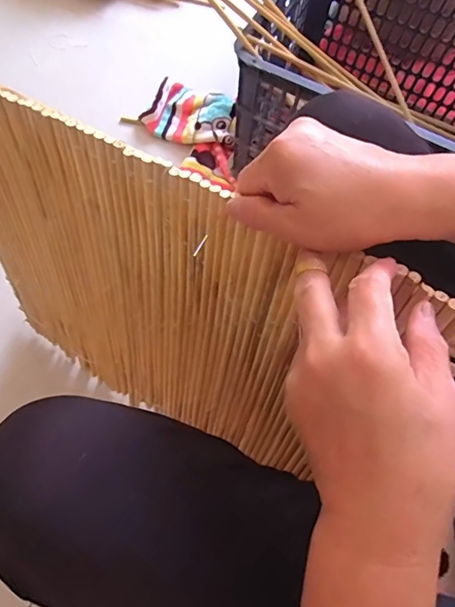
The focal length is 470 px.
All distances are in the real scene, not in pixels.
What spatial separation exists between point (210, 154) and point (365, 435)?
0.743 meters

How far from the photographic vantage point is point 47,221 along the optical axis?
18.02 inches

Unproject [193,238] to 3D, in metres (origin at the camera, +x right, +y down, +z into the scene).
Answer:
(-0.026, -0.050, 0.357)

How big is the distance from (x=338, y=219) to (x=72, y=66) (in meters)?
0.943

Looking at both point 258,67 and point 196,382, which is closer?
point 196,382

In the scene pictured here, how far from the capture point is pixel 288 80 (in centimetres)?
60.0

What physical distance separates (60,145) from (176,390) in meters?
0.332

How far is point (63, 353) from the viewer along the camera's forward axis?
2.421 feet

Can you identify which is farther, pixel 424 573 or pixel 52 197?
pixel 52 197

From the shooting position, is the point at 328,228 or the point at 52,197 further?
the point at 52,197

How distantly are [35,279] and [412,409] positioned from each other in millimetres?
490

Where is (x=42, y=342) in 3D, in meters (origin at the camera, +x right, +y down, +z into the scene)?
(-0.289, 0.059, 0.745)

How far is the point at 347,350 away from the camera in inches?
8.56

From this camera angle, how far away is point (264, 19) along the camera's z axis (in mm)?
633

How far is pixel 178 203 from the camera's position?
1.101 ft

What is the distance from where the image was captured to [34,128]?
352 millimetres

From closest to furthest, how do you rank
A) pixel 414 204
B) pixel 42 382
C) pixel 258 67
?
pixel 414 204 < pixel 258 67 < pixel 42 382

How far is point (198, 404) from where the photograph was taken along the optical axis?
0.573m

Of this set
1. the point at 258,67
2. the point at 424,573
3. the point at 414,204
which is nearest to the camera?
the point at 424,573

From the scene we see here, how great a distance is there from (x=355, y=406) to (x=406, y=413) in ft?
0.068

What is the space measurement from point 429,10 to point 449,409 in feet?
2.472

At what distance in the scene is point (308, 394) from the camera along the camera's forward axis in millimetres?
227

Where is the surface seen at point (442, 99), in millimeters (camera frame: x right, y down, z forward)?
(399, -379, 860)
